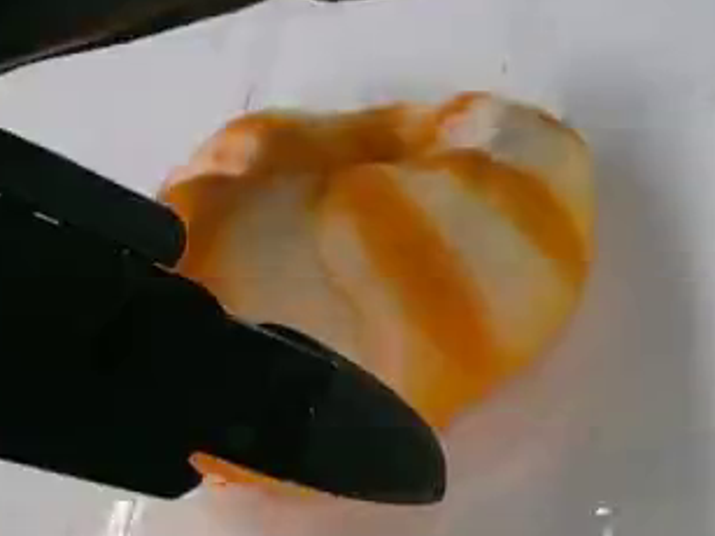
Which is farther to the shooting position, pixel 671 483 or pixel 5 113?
pixel 5 113

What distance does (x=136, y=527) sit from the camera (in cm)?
21.4

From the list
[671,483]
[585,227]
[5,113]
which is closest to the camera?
[671,483]

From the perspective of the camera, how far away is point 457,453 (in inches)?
7.53

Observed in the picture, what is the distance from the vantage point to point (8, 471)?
244mm

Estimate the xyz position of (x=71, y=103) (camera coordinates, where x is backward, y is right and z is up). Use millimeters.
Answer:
(-353, -112, 64)

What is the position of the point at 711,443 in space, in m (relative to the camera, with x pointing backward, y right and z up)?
(-0.170, 0.064, -0.032)

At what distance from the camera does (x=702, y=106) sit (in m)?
0.22

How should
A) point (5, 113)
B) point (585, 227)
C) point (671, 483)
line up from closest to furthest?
point (671, 483) < point (585, 227) < point (5, 113)

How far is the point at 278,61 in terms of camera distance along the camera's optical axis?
311 mm

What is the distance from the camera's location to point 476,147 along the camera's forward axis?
0.619 ft

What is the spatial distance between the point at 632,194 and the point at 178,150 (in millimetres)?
154

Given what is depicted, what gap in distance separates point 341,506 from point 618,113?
0.12 meters

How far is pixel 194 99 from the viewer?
31.8cm

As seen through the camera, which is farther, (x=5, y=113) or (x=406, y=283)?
(x=5, y=113)

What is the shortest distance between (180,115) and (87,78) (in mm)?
69

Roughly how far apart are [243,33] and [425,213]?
0.18m

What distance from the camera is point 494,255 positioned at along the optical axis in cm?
17.8

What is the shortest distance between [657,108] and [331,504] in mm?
123

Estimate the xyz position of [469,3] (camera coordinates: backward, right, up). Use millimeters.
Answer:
(-286, 35, 84)

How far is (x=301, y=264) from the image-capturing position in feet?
0.56

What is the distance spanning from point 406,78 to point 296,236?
117 millimetres
